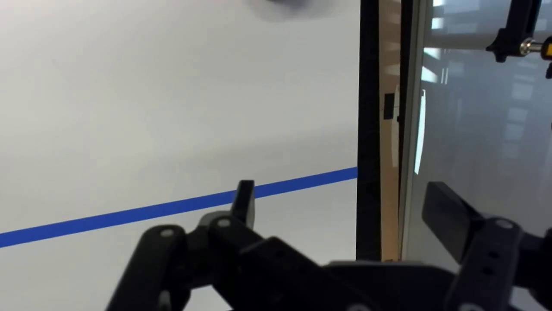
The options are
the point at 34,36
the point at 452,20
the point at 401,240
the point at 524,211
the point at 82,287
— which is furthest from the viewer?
the point at 401,240

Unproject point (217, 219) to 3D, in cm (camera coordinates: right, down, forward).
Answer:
(-2.2, 2.3, 11.6)

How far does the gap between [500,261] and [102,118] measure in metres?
0.488

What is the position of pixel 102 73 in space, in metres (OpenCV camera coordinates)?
(-0.240, -0.114, 0.435)

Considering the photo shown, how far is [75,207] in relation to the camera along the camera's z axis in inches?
19.15

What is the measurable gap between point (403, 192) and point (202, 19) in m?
1.404

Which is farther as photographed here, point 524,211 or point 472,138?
point 472,138

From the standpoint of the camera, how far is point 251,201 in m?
0.142

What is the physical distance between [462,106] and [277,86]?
1.009 metres

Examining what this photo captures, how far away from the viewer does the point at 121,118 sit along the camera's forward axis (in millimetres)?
460

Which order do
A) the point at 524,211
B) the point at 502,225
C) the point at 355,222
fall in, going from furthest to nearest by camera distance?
the point at 524,211
the point at 355,222
the point at 502,225

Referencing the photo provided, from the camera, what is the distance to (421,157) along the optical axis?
1438mm

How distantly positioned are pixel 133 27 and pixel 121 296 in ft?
1.412

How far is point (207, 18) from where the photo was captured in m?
0.445

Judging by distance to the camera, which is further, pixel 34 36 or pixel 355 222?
pixel 355 222

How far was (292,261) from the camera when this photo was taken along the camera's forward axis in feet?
0.289

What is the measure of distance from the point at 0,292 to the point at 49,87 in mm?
343

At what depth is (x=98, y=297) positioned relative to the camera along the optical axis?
550mm

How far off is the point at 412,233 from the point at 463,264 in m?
1.694

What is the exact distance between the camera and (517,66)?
1.034 m

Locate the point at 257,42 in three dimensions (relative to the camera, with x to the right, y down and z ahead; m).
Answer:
(-0.031, -0.171, 0.474)

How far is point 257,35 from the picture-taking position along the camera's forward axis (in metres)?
0.470
